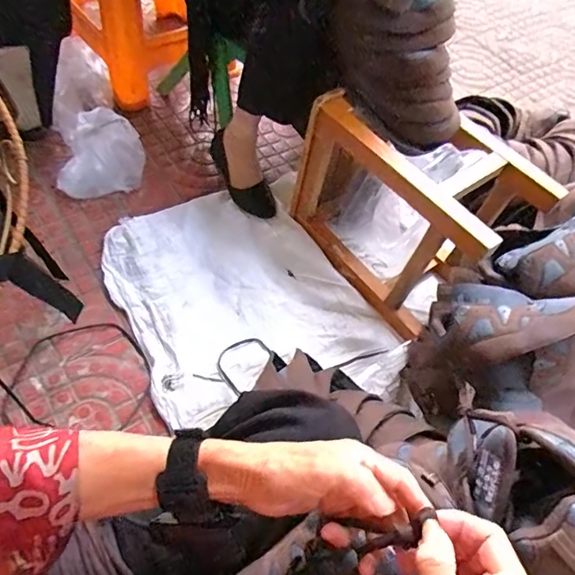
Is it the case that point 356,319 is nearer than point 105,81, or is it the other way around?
point 356,319

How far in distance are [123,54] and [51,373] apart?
809 millimetres

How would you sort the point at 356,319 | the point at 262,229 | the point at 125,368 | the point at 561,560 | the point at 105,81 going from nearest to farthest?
the point at 561,560 < the point at 125,368 < the point at 356,319 < the point at 262,229 < the point at 105,81

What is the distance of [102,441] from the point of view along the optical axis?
1.084ft

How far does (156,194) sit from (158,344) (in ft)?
1.293

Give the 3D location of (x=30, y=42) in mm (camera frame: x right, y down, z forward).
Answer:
(-532, -507, 985)

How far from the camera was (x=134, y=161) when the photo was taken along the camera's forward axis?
105.3cm

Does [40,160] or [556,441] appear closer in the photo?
[556,441]

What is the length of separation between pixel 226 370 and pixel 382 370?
0.283m

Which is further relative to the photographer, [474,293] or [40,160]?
[40,160]

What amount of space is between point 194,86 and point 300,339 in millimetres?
674

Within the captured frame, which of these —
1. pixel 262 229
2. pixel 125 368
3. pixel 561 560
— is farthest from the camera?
pixel 262 229

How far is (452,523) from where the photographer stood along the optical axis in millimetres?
289

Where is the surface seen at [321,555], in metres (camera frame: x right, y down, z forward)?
(0.026, 0.206, 0.361)

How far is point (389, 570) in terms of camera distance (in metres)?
0.343

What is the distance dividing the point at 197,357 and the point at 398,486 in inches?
22.77

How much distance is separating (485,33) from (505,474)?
1649mm

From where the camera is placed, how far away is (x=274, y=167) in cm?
117.4

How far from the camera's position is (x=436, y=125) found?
0.808 m

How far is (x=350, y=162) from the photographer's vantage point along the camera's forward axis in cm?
90.9

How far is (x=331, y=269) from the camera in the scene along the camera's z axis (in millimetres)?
980

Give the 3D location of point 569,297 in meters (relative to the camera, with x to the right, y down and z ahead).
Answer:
(0.395, 0.014, 0.665)

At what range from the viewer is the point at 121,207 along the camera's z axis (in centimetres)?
103.9
